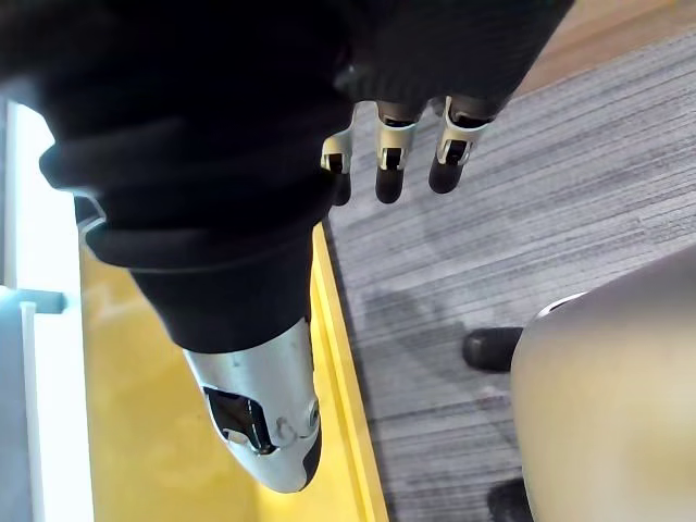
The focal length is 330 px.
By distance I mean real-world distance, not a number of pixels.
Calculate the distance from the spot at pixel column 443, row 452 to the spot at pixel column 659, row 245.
Roughly 478mm in a straight line.
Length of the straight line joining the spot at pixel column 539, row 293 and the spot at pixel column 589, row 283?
Somewhere around 73mm.
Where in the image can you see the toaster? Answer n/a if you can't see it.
n/a
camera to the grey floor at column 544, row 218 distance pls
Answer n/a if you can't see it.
570mm from the camera.
